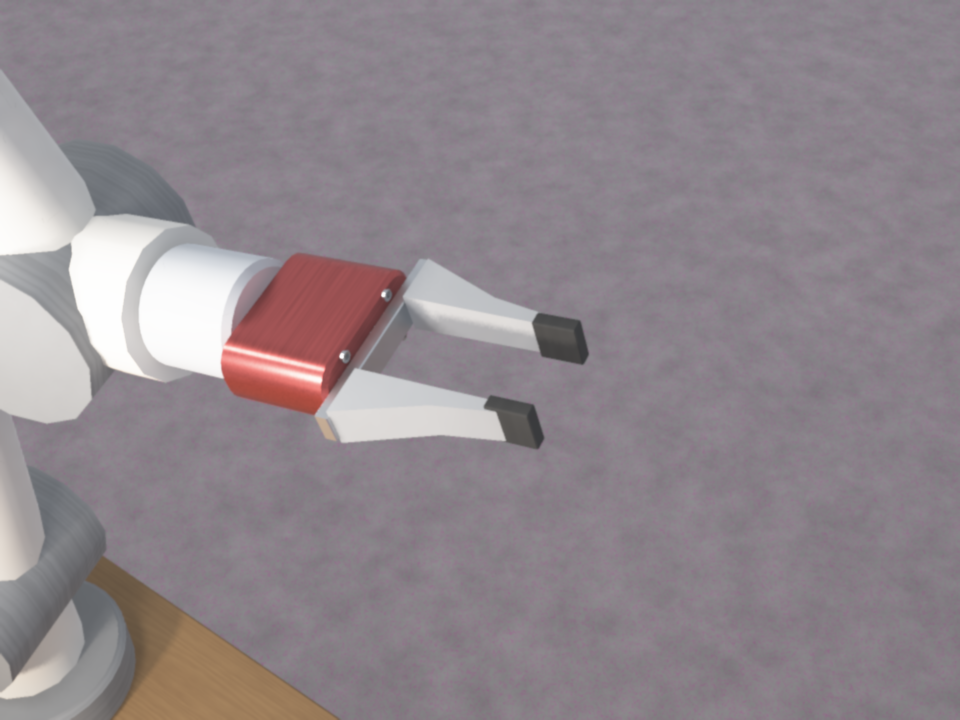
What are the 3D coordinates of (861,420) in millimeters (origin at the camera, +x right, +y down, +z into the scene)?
(667, 106, 2228)

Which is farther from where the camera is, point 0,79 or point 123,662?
point 123,662

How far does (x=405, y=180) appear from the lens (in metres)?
2.79

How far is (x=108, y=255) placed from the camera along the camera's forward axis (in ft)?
1.76

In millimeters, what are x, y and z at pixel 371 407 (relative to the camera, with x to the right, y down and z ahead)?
(-40, 18, 474)

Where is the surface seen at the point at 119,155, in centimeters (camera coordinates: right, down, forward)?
(-16.6, -9.4, 58.6)

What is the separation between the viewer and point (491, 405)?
459 mm

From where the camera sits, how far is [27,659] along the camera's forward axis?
2.332 ft

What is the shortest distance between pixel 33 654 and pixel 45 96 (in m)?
2.61

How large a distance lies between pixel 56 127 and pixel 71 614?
2.45m

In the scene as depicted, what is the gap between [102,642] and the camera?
30.95 inches

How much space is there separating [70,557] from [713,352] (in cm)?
177.2

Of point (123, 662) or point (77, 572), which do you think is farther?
point (123, 662)

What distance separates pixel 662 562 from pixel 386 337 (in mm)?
1579

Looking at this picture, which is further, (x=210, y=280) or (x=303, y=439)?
(x=303, y=439)

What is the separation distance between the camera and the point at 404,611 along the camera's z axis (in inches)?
77.16

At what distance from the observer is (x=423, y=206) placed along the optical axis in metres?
2.72

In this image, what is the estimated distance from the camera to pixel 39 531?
0.71 m

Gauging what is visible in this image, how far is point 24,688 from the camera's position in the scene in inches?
29.69

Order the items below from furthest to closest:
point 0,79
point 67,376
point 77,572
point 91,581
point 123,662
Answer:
point 91,581 → point 123,662 → point 77,572 → point 67,376 → point 0,79

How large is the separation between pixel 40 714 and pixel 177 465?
146.8 centimetres

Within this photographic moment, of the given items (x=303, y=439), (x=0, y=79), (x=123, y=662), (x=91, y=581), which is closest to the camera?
(x=0, y=79)

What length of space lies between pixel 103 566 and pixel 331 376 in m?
0.46
